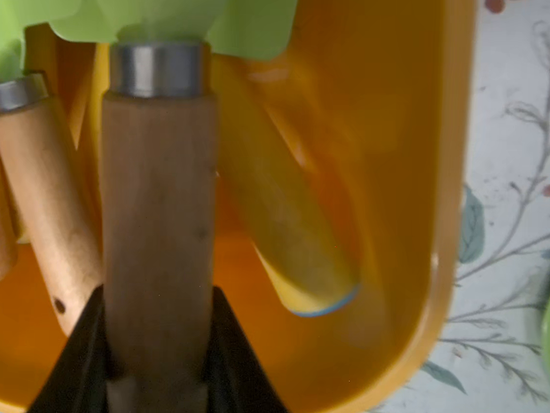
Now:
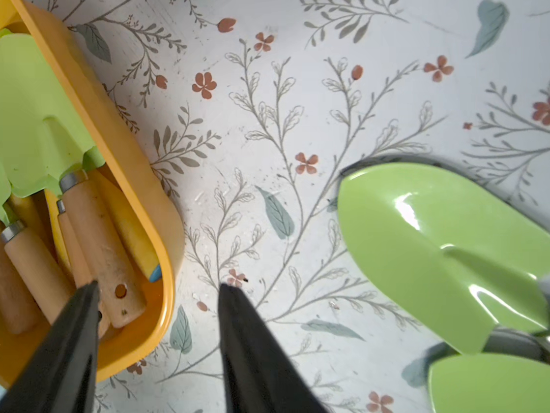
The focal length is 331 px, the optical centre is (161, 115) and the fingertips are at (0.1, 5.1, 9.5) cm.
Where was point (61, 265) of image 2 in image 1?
[96, 208]
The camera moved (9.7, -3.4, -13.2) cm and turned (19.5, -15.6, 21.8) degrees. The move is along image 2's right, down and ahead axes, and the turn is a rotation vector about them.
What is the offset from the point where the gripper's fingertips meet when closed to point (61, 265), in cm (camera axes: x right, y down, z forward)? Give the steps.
Match in image 1: (96, 208)
Lens distortion: small
With the camera's turn undone = (96, 208) rotated by (-19.5, 15.6, -21.8) degrees = (253, 350)
Shift in x = 253 - 61 = 192 px
Pixels from centre = 253 - 161 = 92 px
Depth = (focal length * move right - pixels from centre * move ahead) / shift = (331 * 9.7 - 92 * (-13.2)) / 192 = (3210.7 - (-1214.4)) / 192 = 4425.1 / 192 = 23.0 cm
Right of the camera ≈ -7.0 cm
Down from the camera ≈ 9.7 cm
From the fingertips = (right, down, depth) - fingertips = (-7.0, 9.7, 23.0) - (0.1, 5.1, 9.5) = (-7.1, 4.6, 13.5) cm
Between the fingers? no
